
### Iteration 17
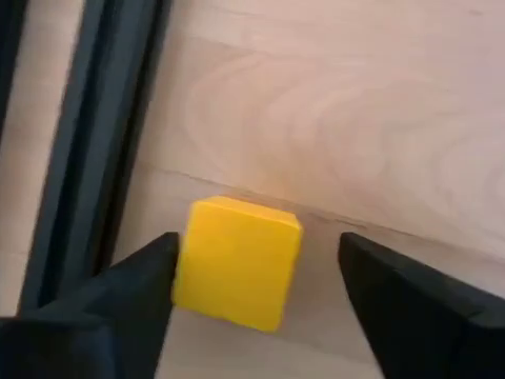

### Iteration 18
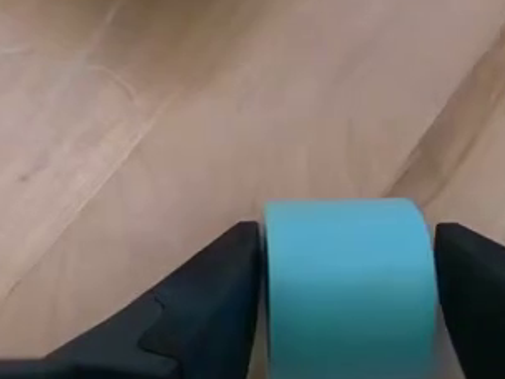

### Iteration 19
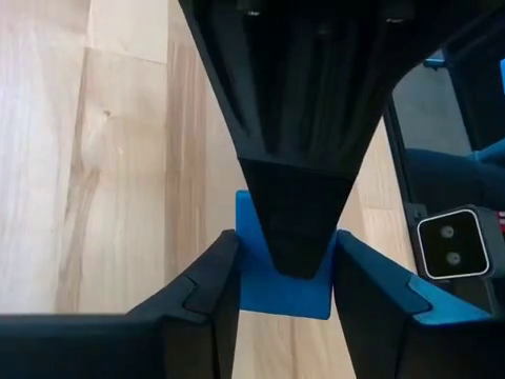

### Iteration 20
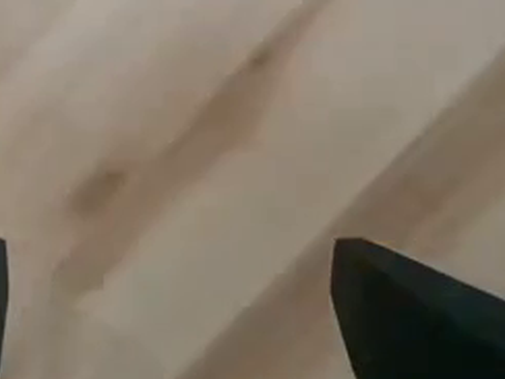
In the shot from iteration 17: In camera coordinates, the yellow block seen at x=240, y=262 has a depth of 88 millimeters.
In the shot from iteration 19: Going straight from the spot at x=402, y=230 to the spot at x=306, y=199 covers 207 millimeters.
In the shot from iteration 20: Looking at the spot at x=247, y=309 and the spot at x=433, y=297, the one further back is the spot at x=247, y=309.
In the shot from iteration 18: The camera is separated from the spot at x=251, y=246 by 93 millimeters.
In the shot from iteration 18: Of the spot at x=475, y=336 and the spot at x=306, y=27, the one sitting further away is the spot at x=306, y=27.
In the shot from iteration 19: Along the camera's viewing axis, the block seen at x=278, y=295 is 100 millimeters out.
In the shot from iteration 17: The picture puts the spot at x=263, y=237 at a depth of 88 millimeters.
